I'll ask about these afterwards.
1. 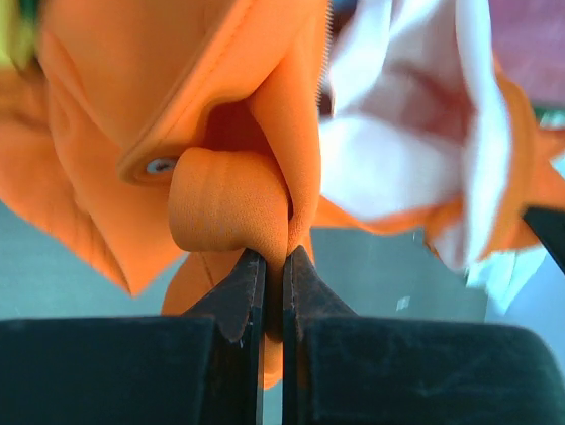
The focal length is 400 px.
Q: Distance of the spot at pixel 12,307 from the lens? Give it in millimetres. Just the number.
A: 326
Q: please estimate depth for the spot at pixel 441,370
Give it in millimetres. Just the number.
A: 32
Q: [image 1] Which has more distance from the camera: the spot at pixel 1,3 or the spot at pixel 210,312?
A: spot at pixel 1,3
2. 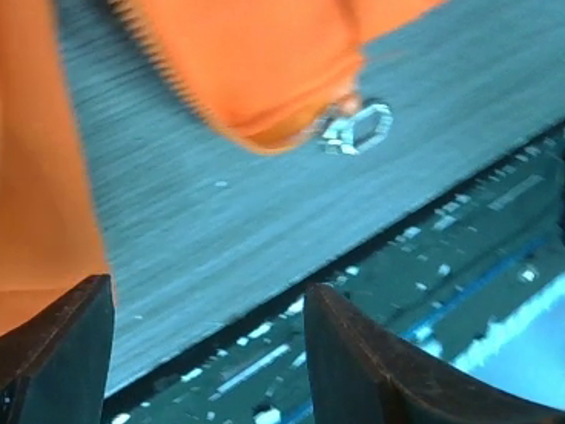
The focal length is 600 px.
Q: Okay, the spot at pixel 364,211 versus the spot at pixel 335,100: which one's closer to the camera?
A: spot at pixel 335,100
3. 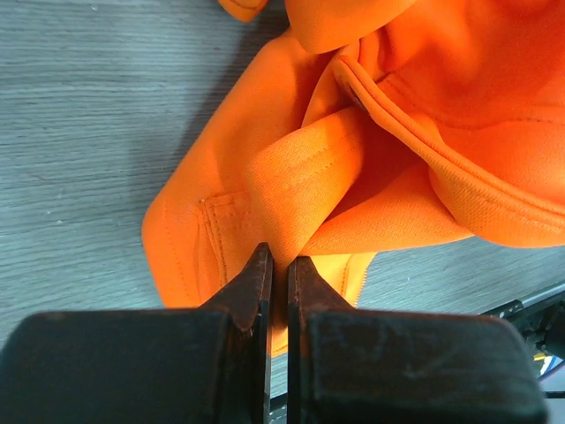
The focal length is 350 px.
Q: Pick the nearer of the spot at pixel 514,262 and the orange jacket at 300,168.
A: orange jacket at 300,168
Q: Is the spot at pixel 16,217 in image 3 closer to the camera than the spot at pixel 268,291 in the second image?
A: Yep
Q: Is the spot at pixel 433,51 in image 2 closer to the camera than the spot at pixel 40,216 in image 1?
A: Yep
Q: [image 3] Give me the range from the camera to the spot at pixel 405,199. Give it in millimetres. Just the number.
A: 128
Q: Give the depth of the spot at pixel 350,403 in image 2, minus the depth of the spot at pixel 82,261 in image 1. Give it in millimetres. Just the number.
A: -260
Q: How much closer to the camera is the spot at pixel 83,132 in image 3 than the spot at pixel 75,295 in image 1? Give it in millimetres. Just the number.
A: 190
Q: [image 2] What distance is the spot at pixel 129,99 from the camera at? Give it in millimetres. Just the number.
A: 168
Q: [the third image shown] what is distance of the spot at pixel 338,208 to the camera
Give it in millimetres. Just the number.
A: 139
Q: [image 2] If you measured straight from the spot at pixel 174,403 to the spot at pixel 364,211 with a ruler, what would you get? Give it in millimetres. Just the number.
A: 108
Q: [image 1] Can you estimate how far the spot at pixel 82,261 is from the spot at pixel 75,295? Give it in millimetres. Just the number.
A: 32
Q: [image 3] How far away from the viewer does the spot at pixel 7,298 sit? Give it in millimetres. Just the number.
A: 169
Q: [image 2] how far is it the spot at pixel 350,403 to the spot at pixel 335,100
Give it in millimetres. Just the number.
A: 135
